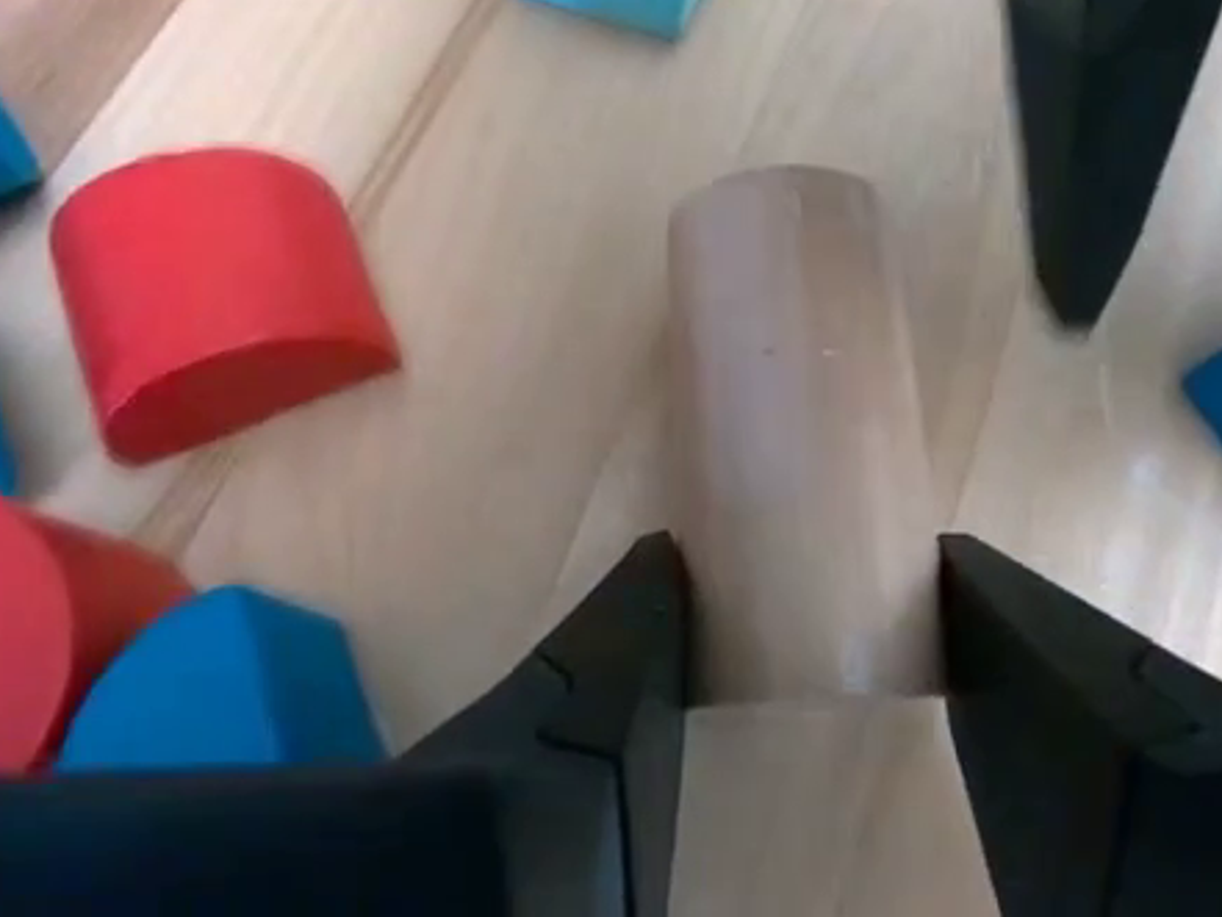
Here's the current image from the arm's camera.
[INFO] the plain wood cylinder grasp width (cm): 2.8
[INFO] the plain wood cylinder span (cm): 5.8
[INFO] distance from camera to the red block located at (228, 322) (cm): 10.5
